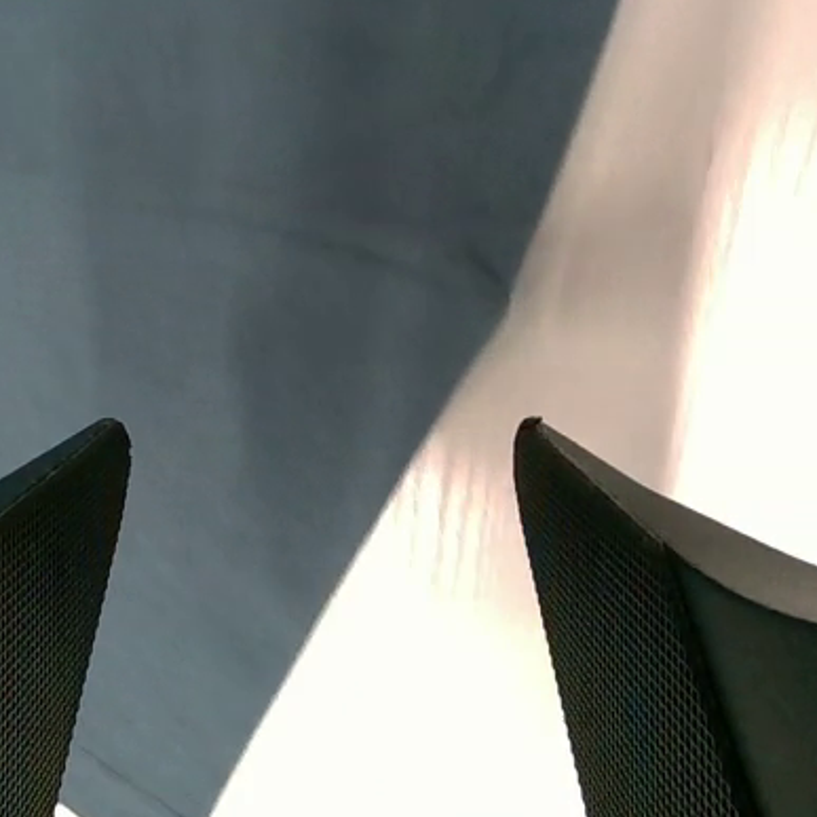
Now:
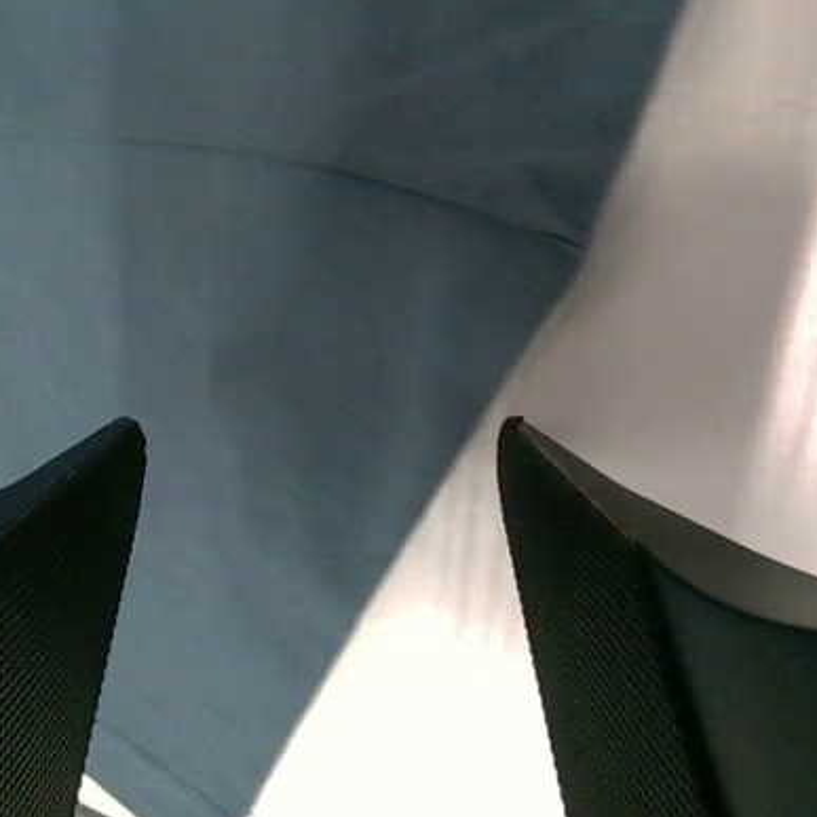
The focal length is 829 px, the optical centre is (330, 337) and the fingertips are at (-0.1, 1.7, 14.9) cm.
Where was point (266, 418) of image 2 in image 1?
[235, 446]
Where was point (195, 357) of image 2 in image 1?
[172, 396]
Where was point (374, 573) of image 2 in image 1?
[329, 585]
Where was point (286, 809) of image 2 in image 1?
[252, 810]
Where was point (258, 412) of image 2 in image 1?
[228, 441]
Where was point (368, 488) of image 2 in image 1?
[323, 509]
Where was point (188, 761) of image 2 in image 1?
[153, 772]
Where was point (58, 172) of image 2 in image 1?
[47, 226]
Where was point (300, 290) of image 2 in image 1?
[269, 334]
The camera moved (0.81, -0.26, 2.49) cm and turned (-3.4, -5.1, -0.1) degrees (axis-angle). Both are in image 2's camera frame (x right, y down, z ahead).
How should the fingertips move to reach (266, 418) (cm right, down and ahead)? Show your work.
Same point in image 1: (235, 446)
Lens distortion: small
Without the rotation = (235, 446) rotated by (3.4, 5.1, 0.1) degrees = (309, 396)
Parallax in x = 309 - 266 = 43 px
Pixels from centre = 309 - 330 = -21 px
Depth = (focal length * move right - pixels from centre * move ahead) / parallax = (829 * 0.81 - (-21) * 2.49) / 43 = (671.49 - (-52.29)) / 43 = 723.78 / 43 = 16.8 cm
Right of the camera = (x - centre x) * depth / focal length = (266 - 330) * 16.8 / 829 = -1.3 cm
Down from the camera = (y - centre y) * depth / focal length = (418 - 337) * 16.8 / 829 = 1.6 cm
From the fingertips = (right, down, depth) - fingertips = (-1.3, 1.6, 16.8) - (-0.1, 1.7, 14.9) = (-1.2, -0.1, 1.9) cm
Between the fingers? maybe
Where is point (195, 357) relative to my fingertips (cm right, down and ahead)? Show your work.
Same point in image 1: (172, 396)
Lens distortion: small
Without the rotation = (172, 396) rotated by (3.4, 5.1, 0.1) degrees = (248, 346)
Parallax in x = 248 - 195 = 53 px
Pixels from centre = 248 - 330 = -82 px
Depth = (focal length * move right - pixels from centre * move ahead) / parallax = (829 * 0.81 - (-82) * 2.49) / 53 = (671.49 - (-204.18)) / 53 = 875.67 / 53 = 16.5 cm
Right of the camera = (x - centre x) * depth / focal length = (195 - 330) * 16.5 / 829 = -2.7 cm
Down from the camera = (y - centre y) * depth / focal length = (357 - 337) * 16.5 / 829 = 0.4 cm
From the fingertips = (right, down, depth) - fingertips = (-2.7, 0.4, 16.5) - (-0.1, 1.7, 14.9) = (-2.6, -1.3, 1.6) cm
Between the fingers? no
